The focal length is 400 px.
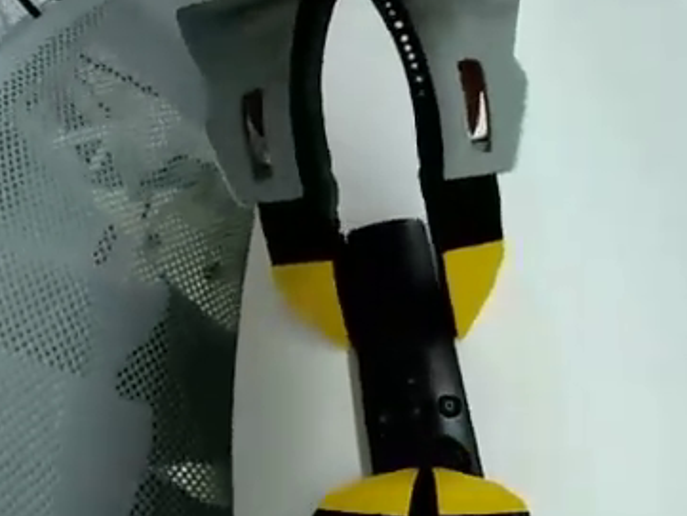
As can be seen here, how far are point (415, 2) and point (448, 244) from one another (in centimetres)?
7.8

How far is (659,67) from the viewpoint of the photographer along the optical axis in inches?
9.55

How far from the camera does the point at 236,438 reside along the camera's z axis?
0.158m

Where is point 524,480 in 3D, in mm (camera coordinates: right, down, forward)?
(67, 87, 127)

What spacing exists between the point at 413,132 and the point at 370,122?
31 mm

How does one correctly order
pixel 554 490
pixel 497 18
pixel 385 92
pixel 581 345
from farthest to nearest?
pixel 385 92, pixel 581 345, pixel 554 490, pixel 497 18

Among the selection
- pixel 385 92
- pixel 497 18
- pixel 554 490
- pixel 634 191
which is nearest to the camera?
pixel 497 18

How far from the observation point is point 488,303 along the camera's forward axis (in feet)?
0.558

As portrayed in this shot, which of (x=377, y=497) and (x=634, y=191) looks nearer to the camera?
(x=377, y=497)

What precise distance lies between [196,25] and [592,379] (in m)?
0.192

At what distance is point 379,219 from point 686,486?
0.653 feet

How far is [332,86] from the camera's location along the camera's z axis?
282 millimetres

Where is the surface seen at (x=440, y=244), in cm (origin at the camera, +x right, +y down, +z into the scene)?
(3.2, -0.5, 13.2)

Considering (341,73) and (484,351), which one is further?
(341,73)

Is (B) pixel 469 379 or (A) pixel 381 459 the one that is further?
(B) pixel 469 379

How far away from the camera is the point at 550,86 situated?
0.243m

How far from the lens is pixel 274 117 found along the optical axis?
0.365 ft

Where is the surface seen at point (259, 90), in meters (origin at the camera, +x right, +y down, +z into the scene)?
(-0.025, -0.047, 0.107)

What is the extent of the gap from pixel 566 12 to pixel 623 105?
0.551ft

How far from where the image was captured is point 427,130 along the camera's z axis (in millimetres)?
111

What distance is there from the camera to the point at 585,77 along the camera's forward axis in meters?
0.244

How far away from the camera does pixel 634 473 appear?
0.376ft

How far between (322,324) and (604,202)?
0.161 metres
